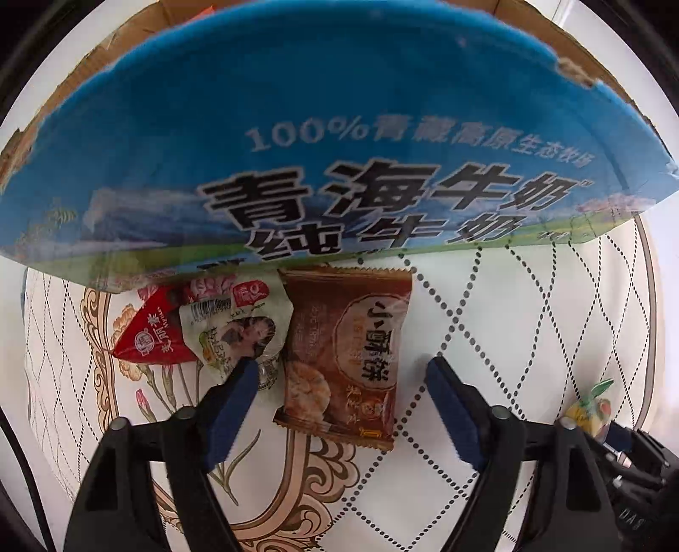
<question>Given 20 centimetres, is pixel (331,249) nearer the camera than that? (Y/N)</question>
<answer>Y</answer>
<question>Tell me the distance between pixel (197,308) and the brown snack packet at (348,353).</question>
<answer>7.9 centimetres</answer>
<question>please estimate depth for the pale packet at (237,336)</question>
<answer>11.7 centimetres</answer>
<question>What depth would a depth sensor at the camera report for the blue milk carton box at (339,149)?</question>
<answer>4.6 centimetres</answer>
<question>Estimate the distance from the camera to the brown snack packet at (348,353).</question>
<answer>11.8 centimetres</answer>
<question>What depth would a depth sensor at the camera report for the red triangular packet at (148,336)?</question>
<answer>10.8 centimetres</answer>
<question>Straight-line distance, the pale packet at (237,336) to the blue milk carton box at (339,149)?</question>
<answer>10.0 centimetres</answer>
